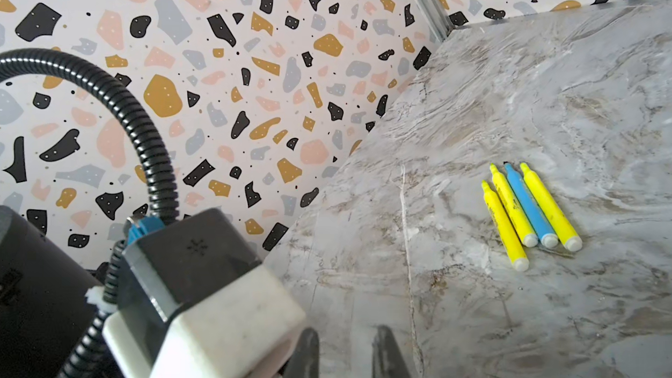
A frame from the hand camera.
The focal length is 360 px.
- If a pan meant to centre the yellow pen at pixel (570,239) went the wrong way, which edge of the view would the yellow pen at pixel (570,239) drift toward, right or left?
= right
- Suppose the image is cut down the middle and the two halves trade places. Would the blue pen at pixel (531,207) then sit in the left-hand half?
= yes
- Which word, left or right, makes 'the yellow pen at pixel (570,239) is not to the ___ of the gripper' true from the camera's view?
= left
